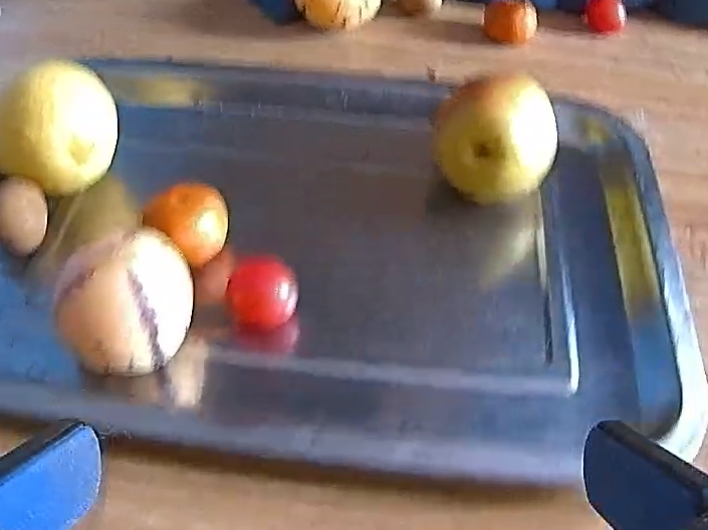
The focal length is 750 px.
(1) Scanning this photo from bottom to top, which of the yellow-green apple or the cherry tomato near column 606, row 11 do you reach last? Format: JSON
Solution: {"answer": "the cherry tomato"}
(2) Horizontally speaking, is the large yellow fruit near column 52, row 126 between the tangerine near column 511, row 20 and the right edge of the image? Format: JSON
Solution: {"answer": "no"}
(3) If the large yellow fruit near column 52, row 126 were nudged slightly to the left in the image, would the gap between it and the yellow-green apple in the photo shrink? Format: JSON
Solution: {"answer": "no"}
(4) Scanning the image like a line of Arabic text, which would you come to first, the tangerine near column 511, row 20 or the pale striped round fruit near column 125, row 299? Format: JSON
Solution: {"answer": "the tangerine"}
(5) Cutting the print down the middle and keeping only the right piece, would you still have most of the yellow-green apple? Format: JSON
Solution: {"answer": "yes"}
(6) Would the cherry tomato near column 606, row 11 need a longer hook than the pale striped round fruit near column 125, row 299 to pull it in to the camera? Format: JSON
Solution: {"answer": "yes"}
